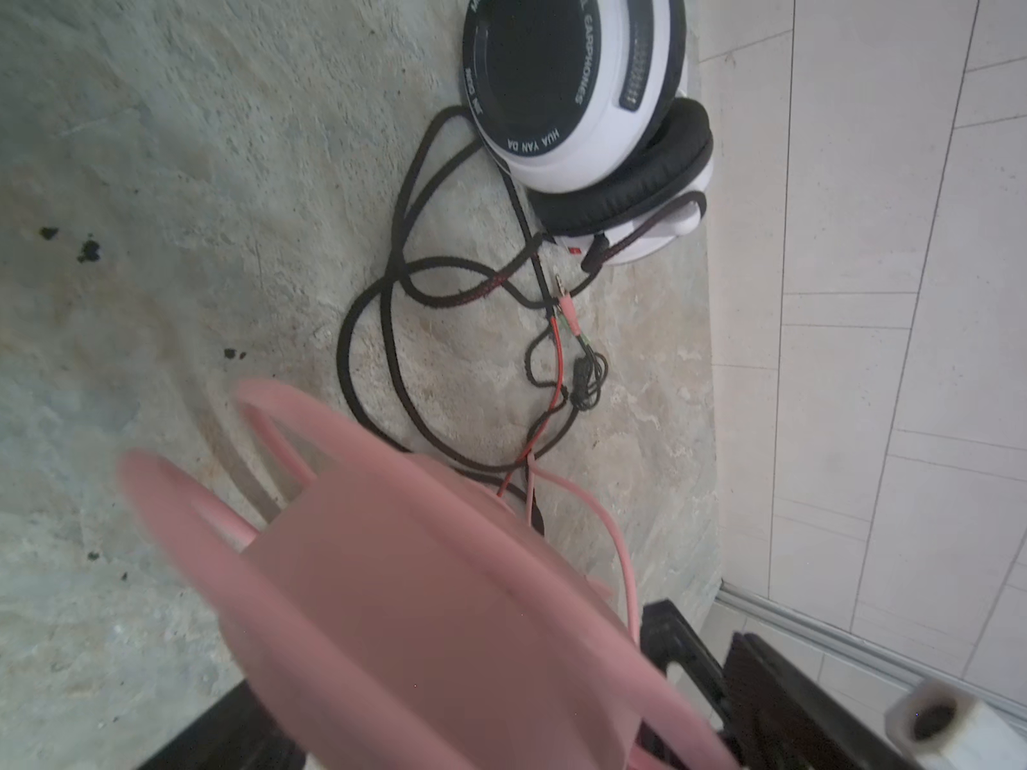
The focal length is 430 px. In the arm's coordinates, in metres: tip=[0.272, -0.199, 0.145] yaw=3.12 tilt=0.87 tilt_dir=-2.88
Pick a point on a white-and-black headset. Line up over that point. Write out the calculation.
White-and-black headset: pixel (592, 129)
Where the gripper would land: (270, 481)
Gap right in the image ~ 0.109 m
Gap up in the image ~ 0.133 m
Image right, in the arm's axes = (cos(yaw), sin(yaw)) = (cos(3.12), sin(3.12)) = (-1.000, 0.022)
Image up, in the arm's axes = (-sin(yaw), cos(yaw)) = (-0.022, -1.000)
Move = gap right * image right + gap up * image up = 0.109 * (-1.000, 0.022) + 0.133 * (-0.022, -1.000) = (-0.112, -0.131) m
Goal = tip + move = (0.272, -0.199) + (-0.112, -0.131) = (0.160, -0.330) m
Length of the move = sqrt((-0.112)**2 + (-0.131)**2) = 0.172 m
Lined up before the move (within 0.02 m)? 0.172 >= 0.02, so no
